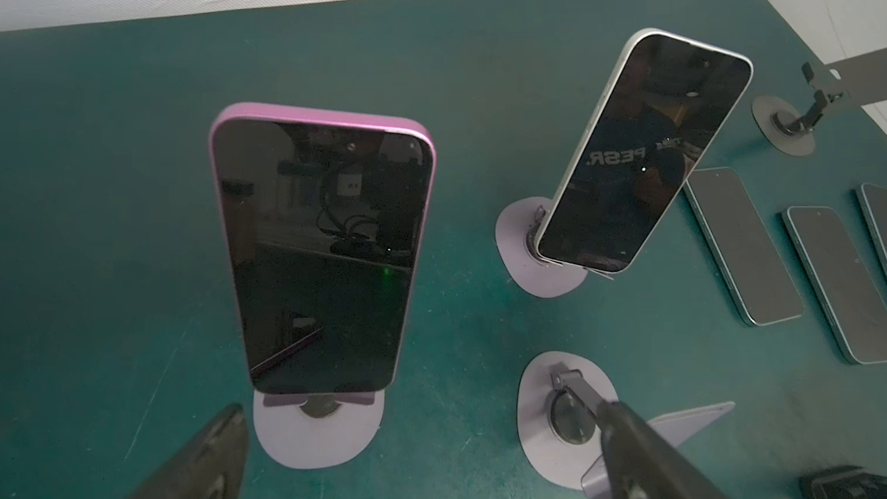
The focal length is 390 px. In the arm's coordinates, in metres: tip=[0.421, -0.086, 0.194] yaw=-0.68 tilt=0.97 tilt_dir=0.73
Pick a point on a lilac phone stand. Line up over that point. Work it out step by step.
Lilac phone stand: at (318, 433)
Going straight down, the gripper lands at: (364, 425)
Gap right in the image ≈ -0.028 m
Gap up in the image ≈ -0.003 m
Image right, in the arm's axes = (cos(yaw), sin(yaw)) = (cos(-0.68), sin(-0.68)) = (0.778, -0.629)
Image up, in the arm's axes = (-sin(yaw), cos(yaw)) = (0.629, 0.778)
Move = gap right * image right + gap up * image up = -0.028 * (0.778, -0.629) + (-0.003) * (0.629, 0.778) = (-0.024, 0.015) m
New position = tip + move = (0.421, -0.086) + (-0.024, 0.015) = (0.397, -0.071) m
Length of the move = sqrt((-0.024)^2 + 0.015^2) = 0.028 m
Lined up to begin with (within 0.02 m)? 0.028 >= 0.02, so no
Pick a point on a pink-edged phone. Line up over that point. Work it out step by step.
Pink-edged phone: at (321, 250)
Going straight down, the gripper lands at: (364, 425)
Gap right in the image ≈ -0.031 m
Gap up in the image ≈ 0.054 m
Image right, in the arm's axes = (cos(yaw), sin(yaw)) = (cos(-0.68), sin(-0.68)) = (0.778, -0.629)
Image up, in the arm's axes = (-sin(yaw), cos(yaw)) = (0.629, 0.778)
Move = gap right * image right + gap up * image up = -0.031 * (0.778, -0.629) + 0.054 * (0.629, 0.778) = (0.010, 0.062) m
New position = tip + move = (0.421, -0.086) + (0.010, 0.062) = (0.431, -0.024) m
Length of the move = sqrt(0.010^2 + 0.062^2) = 0.063 m
Lined up to begin with (within 0.02 m)? 0.063 >= 0.02, so no
